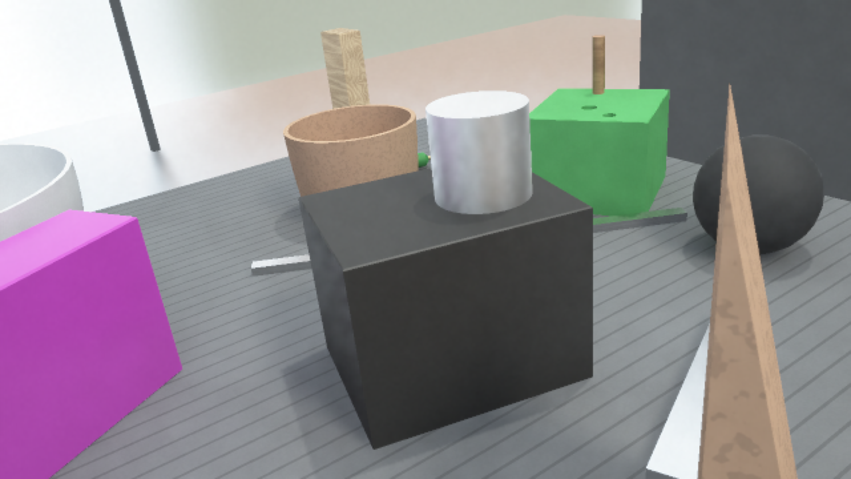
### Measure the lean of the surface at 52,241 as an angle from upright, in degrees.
90°

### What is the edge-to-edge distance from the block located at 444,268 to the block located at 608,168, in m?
0.101 metres

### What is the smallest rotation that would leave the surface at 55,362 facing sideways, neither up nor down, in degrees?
0°

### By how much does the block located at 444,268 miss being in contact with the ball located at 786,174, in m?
0.096 metres

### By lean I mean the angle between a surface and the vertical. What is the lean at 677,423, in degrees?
90°

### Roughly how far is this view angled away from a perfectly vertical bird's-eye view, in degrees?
65°

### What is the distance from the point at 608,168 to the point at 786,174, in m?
0.099 metres

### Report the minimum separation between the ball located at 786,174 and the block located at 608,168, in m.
0.032 metres

